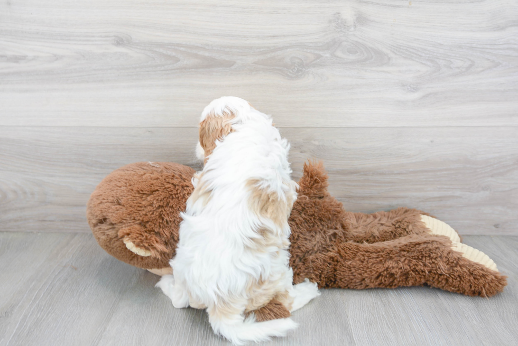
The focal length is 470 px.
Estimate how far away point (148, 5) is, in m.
0.606
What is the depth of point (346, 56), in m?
0.622
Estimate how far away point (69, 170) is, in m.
0.680
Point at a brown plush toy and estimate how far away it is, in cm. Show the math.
Position in the image: (315, 235)
Edge pixels: (90, 203), (505, 279)
Size in the image = √((505 − 90)² + (279 − 203)²) = 422 px
Physical size ≈ 52.0 cm
Depth = focal length × physical size ÷ size in the image = 470 × 52.0 ÷ 422 = 57.9 cm
